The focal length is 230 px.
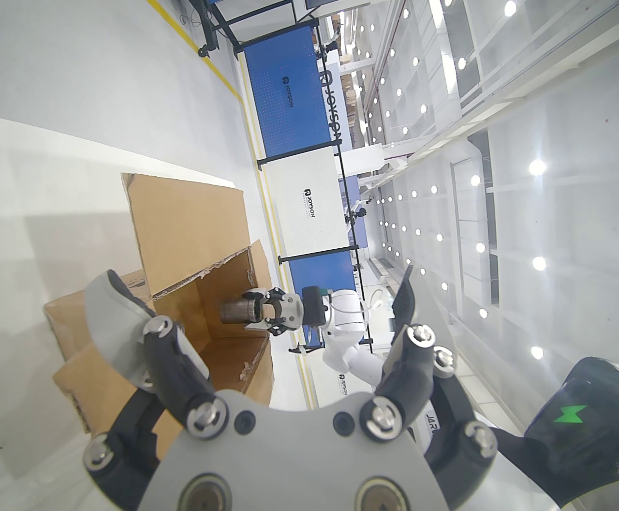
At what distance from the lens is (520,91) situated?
10.008 ft

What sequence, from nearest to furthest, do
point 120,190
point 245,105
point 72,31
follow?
point 120,190
point 72,31
point 245,105

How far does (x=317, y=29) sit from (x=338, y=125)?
120.9 cm

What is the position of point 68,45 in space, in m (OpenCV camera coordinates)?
(-0.992, -0.933, 0.862)

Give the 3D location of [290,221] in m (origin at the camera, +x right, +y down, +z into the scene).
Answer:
(-0.075, -0.528, 3.251)

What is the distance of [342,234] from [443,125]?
3513 mm

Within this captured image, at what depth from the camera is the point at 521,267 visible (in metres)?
3.770

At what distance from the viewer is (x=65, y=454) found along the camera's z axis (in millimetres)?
227

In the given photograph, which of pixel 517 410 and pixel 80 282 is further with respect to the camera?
pixel 517 410

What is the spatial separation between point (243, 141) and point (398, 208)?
5694 millimetres

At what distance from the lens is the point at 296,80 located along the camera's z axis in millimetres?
2875

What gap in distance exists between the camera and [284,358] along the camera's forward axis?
313.5cm

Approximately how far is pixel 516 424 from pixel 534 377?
95.3 centimetres

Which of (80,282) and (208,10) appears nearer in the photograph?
(80,282)

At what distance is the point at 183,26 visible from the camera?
1783 mm

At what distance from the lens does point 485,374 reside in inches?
184.96

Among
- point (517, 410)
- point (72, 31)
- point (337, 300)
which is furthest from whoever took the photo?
point (517, 410)

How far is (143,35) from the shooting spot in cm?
133.2

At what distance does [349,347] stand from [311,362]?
326.4 cm

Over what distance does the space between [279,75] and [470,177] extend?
164.75 inches

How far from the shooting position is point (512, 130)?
11.581 feet

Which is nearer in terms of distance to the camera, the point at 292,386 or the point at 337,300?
the point at 337,300

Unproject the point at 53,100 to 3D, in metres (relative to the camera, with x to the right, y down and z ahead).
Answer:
(-0.955, -0.627, 0.807)
